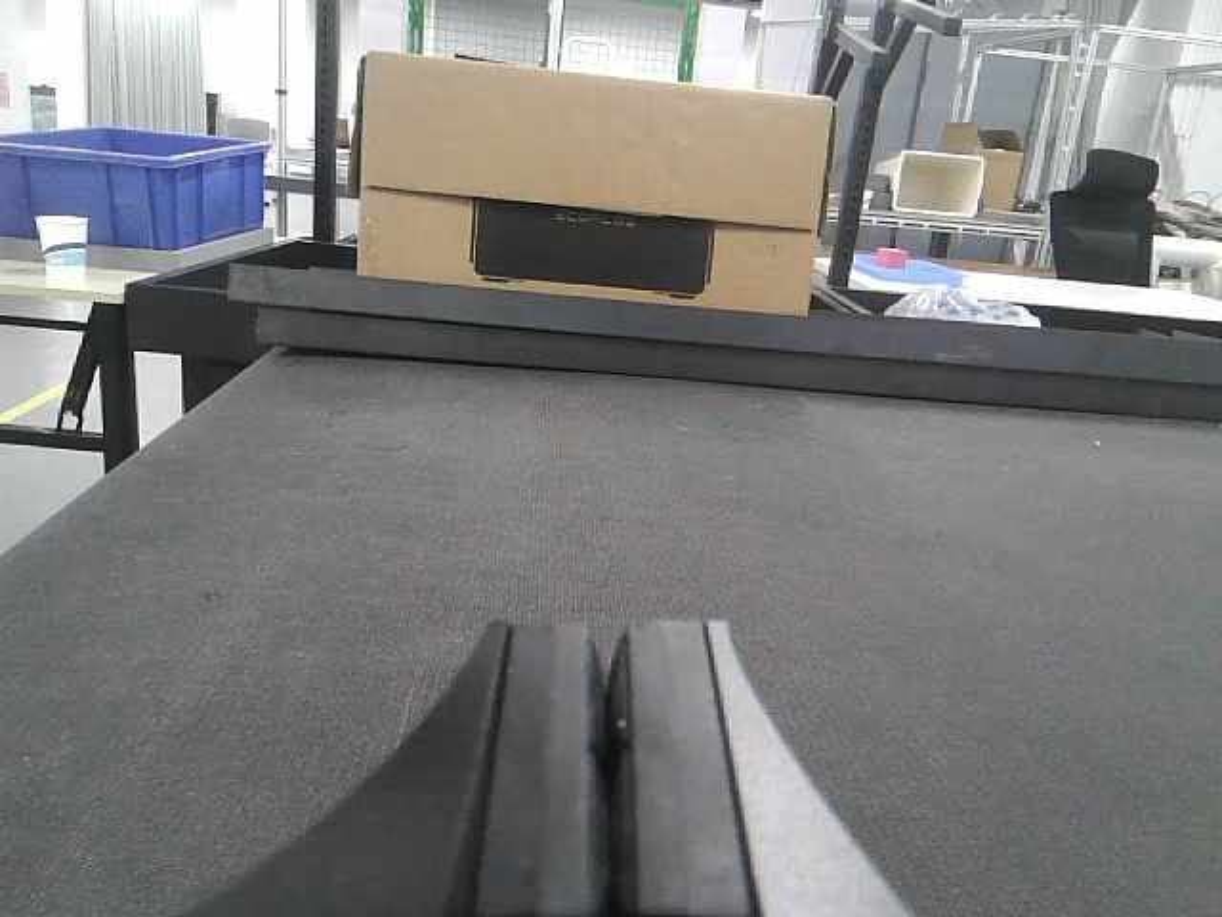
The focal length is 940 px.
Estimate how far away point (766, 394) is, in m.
0.920
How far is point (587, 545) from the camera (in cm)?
54.8
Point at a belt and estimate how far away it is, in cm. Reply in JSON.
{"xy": [802, 516], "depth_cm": 62.3}
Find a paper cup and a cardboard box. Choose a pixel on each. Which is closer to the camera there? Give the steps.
Paper cup: pixel (62, 239), depth ≈ 133.5 cm
Cardboard box: pixel (583, 182), depth ≈ 91.3 cm
Depths: 91.3 < 133.5
Closer: cardboard box
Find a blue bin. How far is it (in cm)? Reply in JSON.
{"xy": [128, 186], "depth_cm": 140.9}
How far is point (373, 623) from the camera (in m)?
0.450
